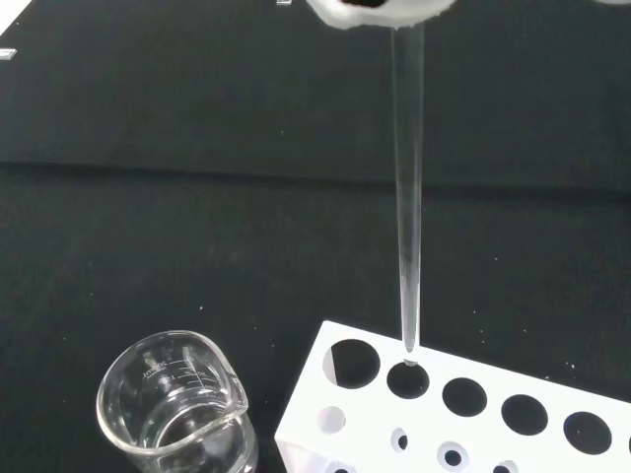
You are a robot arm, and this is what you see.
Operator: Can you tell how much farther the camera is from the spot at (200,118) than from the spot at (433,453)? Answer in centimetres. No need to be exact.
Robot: 32 cm
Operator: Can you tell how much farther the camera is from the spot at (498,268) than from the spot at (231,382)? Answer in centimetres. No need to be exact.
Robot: 15 cm
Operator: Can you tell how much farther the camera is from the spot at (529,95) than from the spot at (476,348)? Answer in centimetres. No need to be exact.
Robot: 17 cm
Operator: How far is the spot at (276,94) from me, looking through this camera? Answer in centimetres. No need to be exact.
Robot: 62 cm
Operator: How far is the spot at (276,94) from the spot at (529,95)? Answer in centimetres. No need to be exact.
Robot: 25 cm
